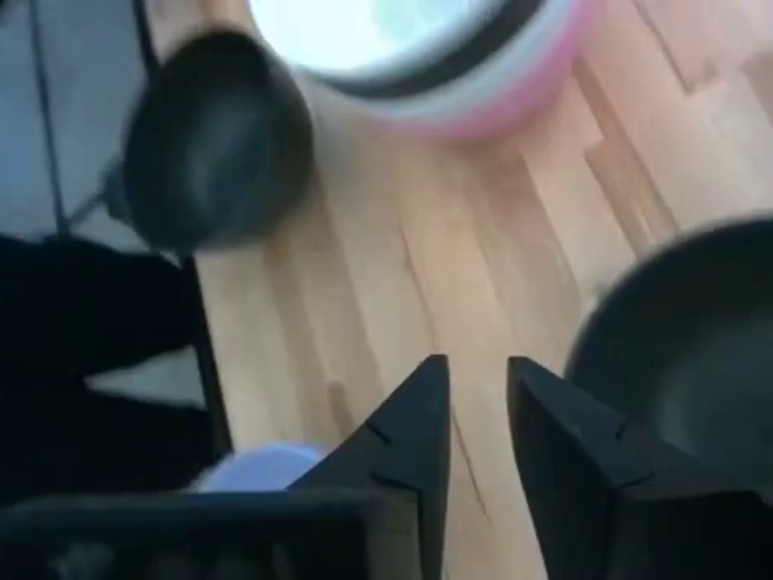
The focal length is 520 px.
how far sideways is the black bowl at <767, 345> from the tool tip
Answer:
133 mm right
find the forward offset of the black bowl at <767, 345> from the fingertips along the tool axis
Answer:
109 mm
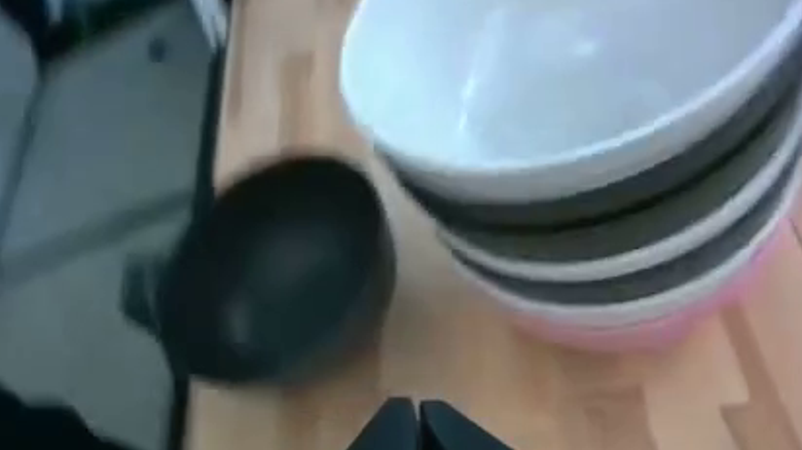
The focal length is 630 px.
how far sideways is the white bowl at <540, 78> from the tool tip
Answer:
63 mm right
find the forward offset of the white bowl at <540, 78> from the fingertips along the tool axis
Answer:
199 mm
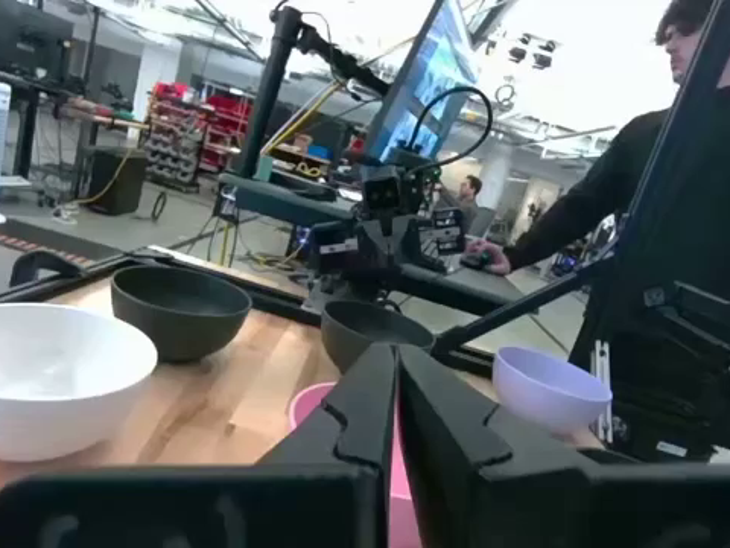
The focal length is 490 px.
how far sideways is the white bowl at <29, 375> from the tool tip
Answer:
247 mm left
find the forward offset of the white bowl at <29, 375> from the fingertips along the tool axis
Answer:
217 mm
